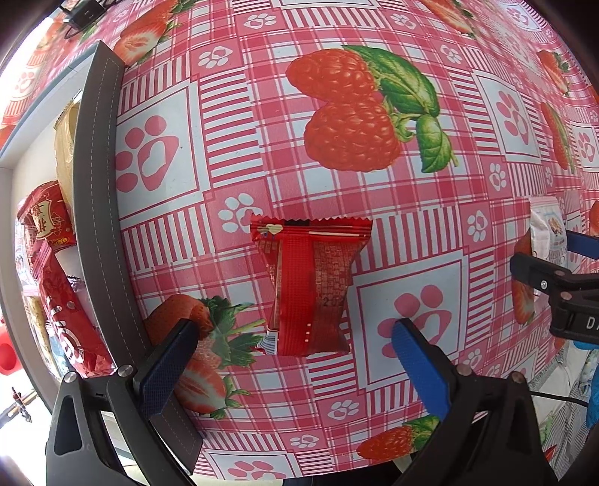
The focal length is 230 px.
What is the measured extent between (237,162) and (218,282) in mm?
70

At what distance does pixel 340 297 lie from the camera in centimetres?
10.5

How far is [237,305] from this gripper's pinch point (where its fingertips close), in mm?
34

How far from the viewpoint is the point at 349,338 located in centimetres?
13.5

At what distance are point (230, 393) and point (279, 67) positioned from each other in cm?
22.5

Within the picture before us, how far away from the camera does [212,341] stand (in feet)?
0.44

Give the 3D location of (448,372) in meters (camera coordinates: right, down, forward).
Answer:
(0.056, 0.043, 0.062)

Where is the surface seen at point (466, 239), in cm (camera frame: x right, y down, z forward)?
(11.8, -1.0, 12.7)

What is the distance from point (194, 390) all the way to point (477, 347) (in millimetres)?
234

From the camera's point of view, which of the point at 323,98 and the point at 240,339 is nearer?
the point at 323,98

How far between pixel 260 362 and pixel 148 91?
0.689 feet

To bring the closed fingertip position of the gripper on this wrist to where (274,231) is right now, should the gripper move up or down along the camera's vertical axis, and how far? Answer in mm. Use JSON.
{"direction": "up", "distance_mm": 45}

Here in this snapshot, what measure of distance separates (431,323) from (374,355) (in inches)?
1.83

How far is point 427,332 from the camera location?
0.446ft

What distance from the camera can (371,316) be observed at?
0.13m

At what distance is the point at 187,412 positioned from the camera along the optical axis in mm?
146

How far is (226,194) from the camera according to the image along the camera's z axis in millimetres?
123

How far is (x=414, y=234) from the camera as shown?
0.415 ft

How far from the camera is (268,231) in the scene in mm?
100

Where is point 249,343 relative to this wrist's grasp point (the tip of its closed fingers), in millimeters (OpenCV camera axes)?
(-28, 21, 5)

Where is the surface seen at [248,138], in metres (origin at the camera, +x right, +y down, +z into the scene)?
(-0.027, -0.066, 0.118)

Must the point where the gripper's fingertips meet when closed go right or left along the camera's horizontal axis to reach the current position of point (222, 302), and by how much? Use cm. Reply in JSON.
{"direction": "left", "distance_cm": 4.3}

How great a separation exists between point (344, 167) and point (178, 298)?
0.421ft
